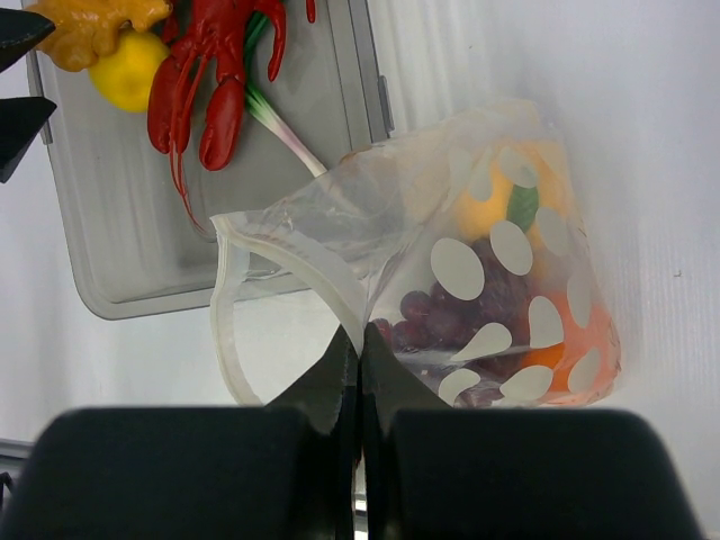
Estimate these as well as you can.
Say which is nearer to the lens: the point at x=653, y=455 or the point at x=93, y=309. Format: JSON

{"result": "point at x=653, y=455"}

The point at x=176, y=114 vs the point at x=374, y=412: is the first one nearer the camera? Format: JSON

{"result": false}

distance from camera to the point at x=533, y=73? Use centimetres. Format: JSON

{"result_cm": 33.6}

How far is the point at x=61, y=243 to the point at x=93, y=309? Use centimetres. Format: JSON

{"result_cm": 19.5}

